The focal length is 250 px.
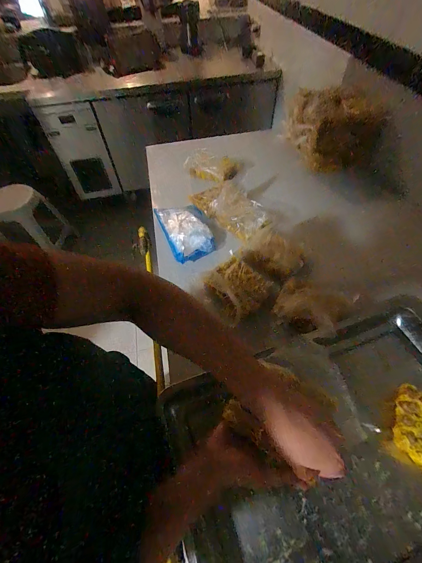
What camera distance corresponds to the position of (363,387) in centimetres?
58.3

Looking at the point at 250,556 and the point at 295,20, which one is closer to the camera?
the point at 250,556

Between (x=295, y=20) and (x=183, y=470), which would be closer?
(x=183, y=470)

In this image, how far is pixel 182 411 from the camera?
0.45 metres

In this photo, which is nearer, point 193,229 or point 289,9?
point 193,229

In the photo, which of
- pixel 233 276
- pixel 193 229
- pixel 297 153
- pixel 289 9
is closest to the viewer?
pixel 233 276

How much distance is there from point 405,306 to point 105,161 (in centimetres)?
70.4

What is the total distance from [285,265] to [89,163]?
497 mm

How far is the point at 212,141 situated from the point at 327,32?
2.720ft

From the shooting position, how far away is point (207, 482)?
41.1 cm

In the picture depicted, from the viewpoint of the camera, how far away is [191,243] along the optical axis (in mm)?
716

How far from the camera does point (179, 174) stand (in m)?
0.94

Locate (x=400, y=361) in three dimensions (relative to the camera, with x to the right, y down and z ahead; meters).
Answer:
(0.420, 0.176, 0.562)

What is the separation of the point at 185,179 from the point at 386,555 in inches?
40.75

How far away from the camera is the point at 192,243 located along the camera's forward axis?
715 millimetres

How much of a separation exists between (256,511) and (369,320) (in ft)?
1.46

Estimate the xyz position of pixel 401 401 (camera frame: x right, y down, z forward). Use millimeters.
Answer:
(354, 223, 472)

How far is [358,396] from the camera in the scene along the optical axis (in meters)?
0.58

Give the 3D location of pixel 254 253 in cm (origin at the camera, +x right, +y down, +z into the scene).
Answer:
(11.4, -7.2, 66.4)

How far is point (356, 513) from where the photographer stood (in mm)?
404

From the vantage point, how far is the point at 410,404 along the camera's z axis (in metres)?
0.46

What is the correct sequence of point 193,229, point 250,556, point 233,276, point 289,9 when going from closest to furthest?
point 250,556, point 233,276, point 193,229, point 289,9

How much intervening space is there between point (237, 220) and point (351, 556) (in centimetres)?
67.5
